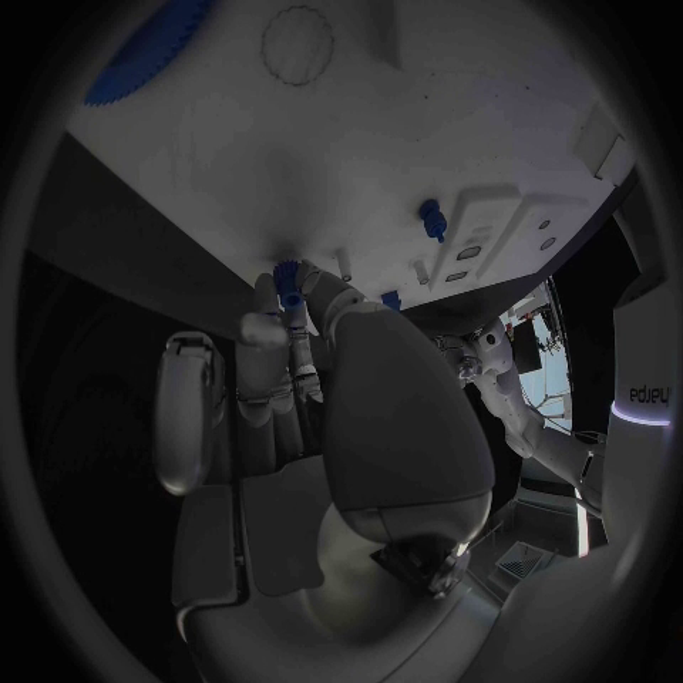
Q1. what is distance of the spot at pixel (336, 245) to the camera
Roughly is fine.
A1. approx. 0.12 m

Q2. How far from the camera would you say the spot at pixel (281, 199) is? Roughly is fine.
A2. approx. 0.08 m

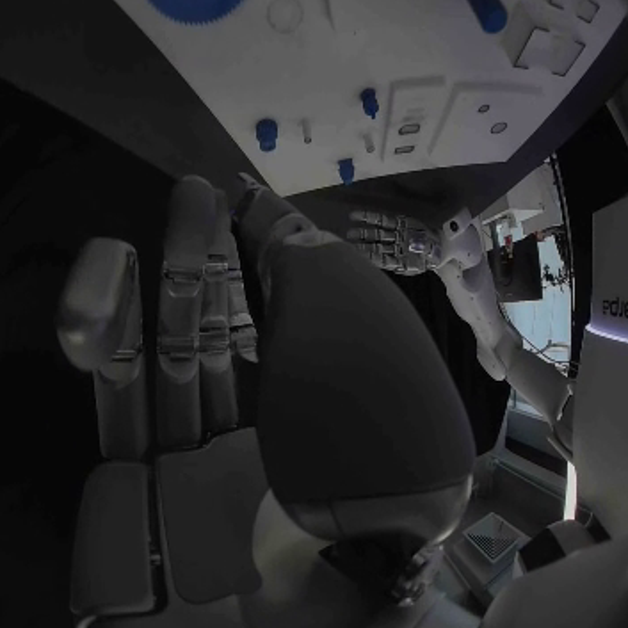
Q3. what is distance of the spot at pixel (235, 91) to the camera
Roughly is fine.
A3. approx. 0.15 m

Q4. How far from the camera would you say the spot at pixel (143, 111) is? Roughly is fine.
A4. approx. 0.14 m

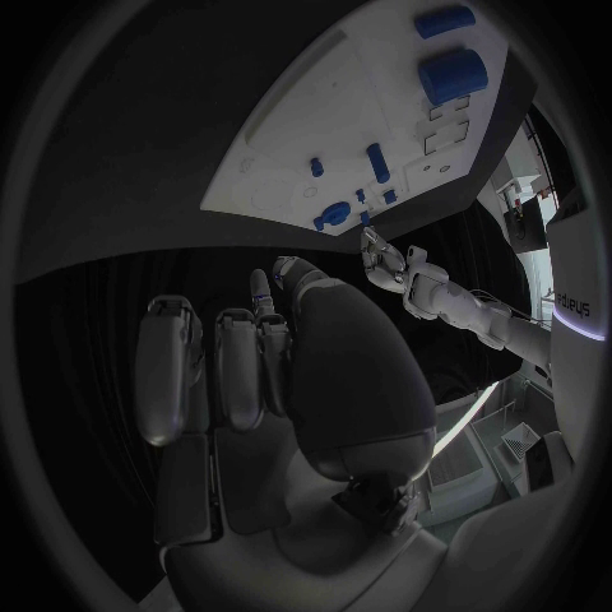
Q5. what is distance of the spot at pixel (426, 205) to the camera
Roughly is fine.
A5. approx. 0.41 m

Q6. How far from the camera would you say the spot at pixel (251, 151) is? Roughly is fine.
A6. approx. 0.14 m

